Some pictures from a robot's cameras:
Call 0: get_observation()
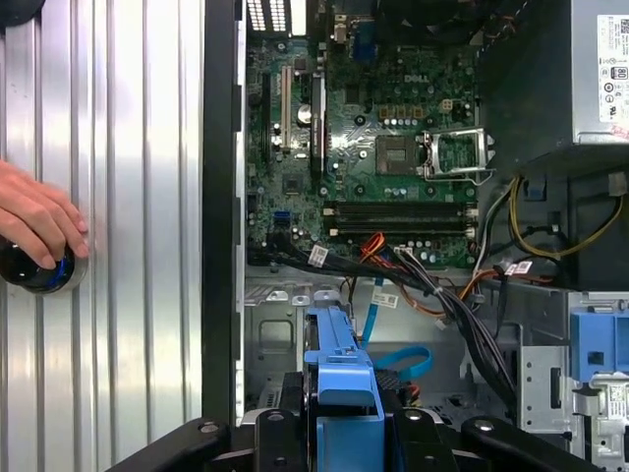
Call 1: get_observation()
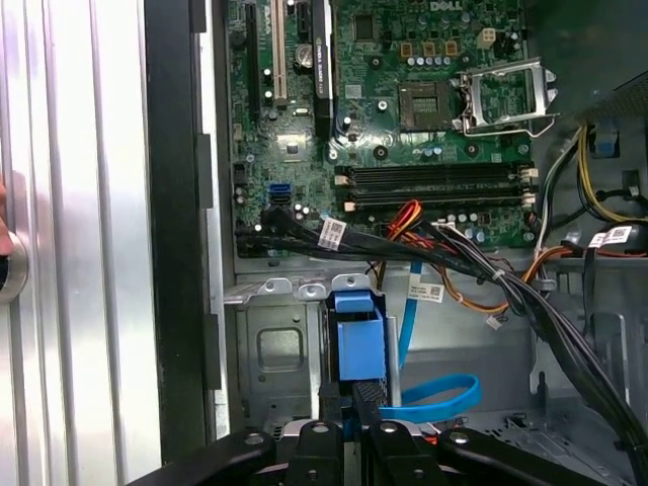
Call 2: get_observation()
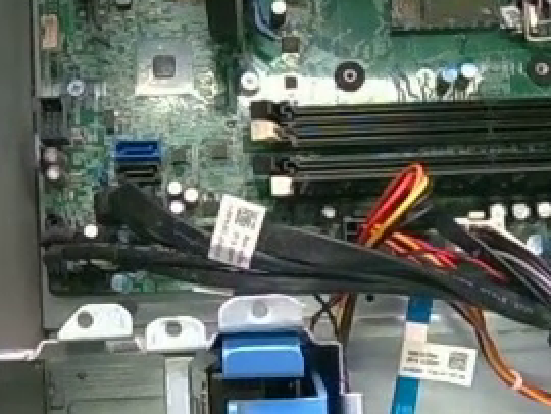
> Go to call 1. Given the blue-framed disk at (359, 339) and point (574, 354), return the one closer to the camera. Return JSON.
{"result": "blue-framed disk at (359, 339)"}
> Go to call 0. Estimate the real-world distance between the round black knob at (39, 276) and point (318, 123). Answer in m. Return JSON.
{"result_m": 0.309}
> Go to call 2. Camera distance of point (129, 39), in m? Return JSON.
{"result_m": 0.320}
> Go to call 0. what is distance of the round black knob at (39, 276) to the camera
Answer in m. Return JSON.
{"result_m": 0.380}
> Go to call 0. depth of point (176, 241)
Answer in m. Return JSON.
{"result_m": 0.427}
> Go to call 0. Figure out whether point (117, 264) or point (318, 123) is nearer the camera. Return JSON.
{"result": "point (318, 123)"}
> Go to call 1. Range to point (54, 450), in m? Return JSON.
{"result_m": 0.330}
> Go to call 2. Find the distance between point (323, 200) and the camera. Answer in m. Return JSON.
{"result_m": 0.311}
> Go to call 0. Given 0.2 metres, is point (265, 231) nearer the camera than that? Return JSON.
{"result": false}
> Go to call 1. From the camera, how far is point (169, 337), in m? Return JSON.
{"result_m": 0.162}
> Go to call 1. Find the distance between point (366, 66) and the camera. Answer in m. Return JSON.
{"result_m": 0.327}
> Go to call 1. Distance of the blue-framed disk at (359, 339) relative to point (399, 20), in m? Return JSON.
{"result_m": 0.276}
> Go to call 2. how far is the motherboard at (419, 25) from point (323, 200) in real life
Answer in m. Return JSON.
{"result_m": 0.078}
